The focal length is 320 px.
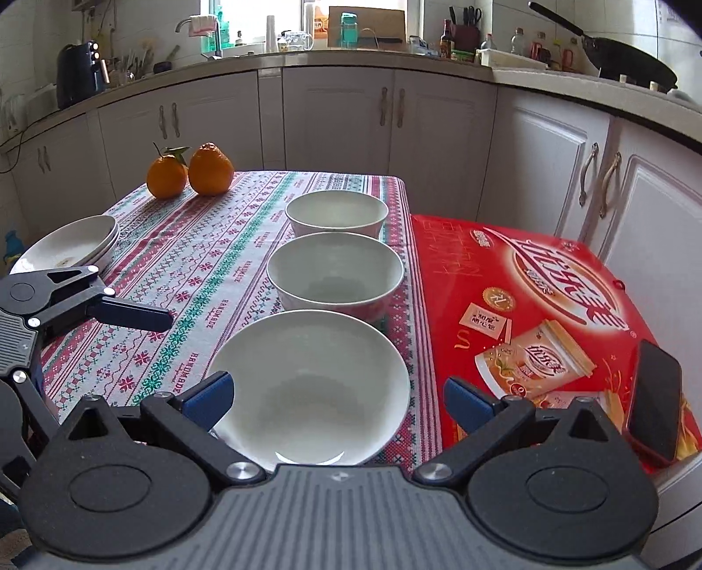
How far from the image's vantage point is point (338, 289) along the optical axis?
0.302 m

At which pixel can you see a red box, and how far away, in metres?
(526, 315), 0.312 metres

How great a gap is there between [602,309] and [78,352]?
1.959 ft

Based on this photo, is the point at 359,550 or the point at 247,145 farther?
the point at 247,145

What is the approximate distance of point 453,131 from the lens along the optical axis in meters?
1.013

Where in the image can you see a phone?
(653,401)

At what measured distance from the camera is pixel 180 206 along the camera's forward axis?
0.496 m

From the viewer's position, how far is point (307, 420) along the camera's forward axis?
20.2 cm

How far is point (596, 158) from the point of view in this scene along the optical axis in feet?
1.527

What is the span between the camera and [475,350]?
0.278 m

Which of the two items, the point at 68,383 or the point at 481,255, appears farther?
the point at 481,255

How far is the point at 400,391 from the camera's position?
16.7cm

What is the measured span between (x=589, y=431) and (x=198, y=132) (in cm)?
133.8

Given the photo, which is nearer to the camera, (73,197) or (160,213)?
(160,213)

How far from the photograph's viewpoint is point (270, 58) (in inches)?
33.67

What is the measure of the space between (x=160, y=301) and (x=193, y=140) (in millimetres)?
1052

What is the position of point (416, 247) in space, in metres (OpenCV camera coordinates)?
(0.096, -0.068, 0.400)

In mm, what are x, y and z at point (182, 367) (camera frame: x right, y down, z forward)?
(-127, 54, 239)

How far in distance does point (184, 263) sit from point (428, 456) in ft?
1.082
